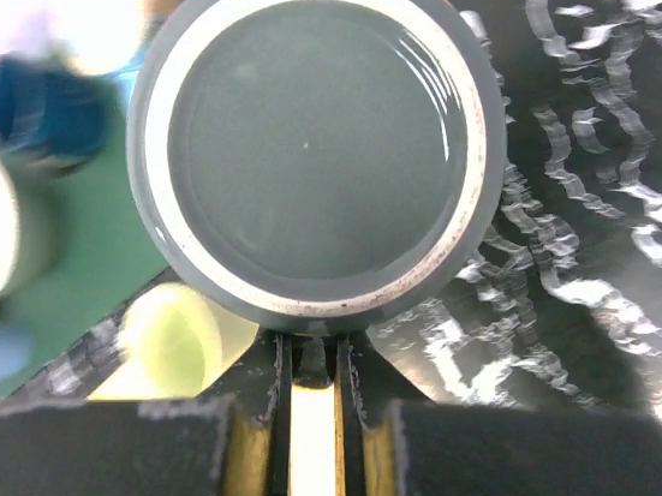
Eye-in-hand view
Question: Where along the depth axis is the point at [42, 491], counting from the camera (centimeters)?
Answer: 3.0 centimeters.

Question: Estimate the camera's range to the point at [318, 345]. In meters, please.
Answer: 0.112 meters.

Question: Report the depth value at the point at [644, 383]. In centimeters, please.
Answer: 27.5 centimeters.

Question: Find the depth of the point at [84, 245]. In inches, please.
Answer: 19.8 inches.

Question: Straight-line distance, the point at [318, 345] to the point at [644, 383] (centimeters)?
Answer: 25.5 centimeters.

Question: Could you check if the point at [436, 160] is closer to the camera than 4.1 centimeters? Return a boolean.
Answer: False

